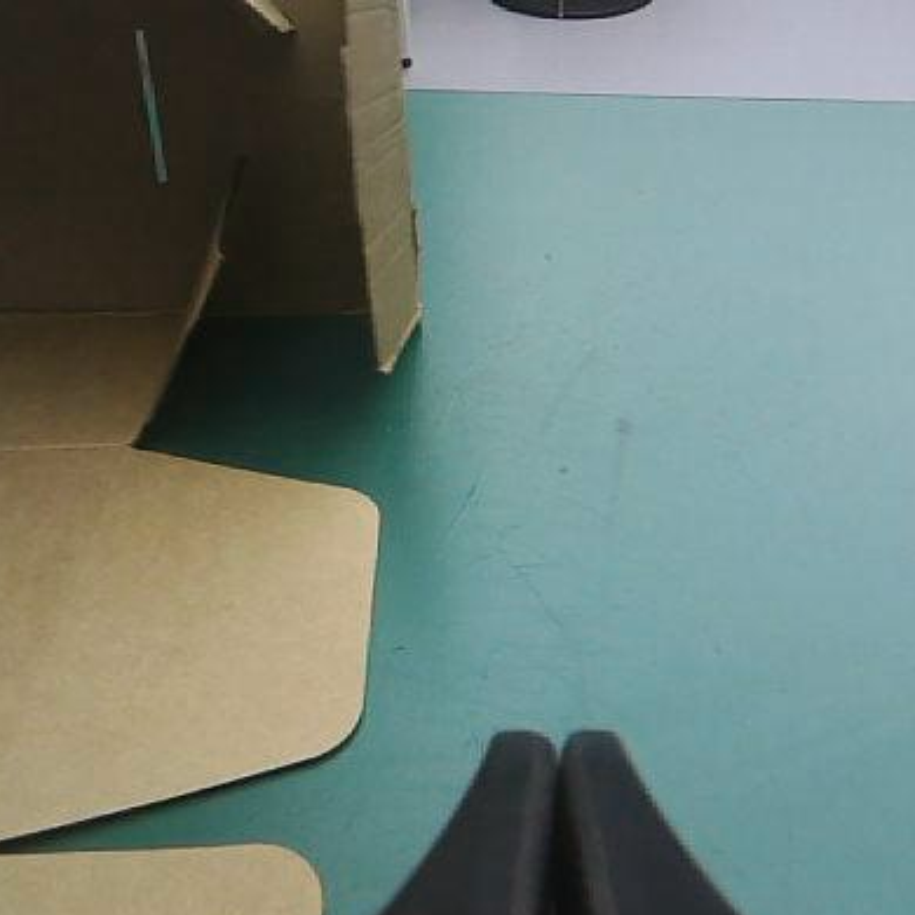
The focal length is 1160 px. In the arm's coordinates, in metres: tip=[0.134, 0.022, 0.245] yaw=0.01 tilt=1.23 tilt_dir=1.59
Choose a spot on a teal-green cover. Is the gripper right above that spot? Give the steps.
Teal-green cover: at (848, 470)
Going straight down, the gripper lands: below the image
Gap right in the image ≈ 0.114 m
Gap up in the image ≈ 0.276 m
Image right, in the arm's axes = (cos(yaw), sin(yaw)) = (cos(0.01), sin(0.01)) = (1.000, 0.010)
Image up, in the arm's axes = (-sin(yaw), cos(yaw)) = (-0.010, 1.000)
Move = gap right × image right + gap up × image up = 0.114 × (1.000, 0.010) + 0.276 × (-0.010, 1.000) = (0.111, 0.277) m
New position = tip + move = (0.134, 0.022) + (0.111, 0.277) = (0.245, 0.299) m
Length of the move = √(0.111² + 0.277²) = 0.298 m
Lined up (within 0.02 m)? 0.298 ≥ 0.02, so no
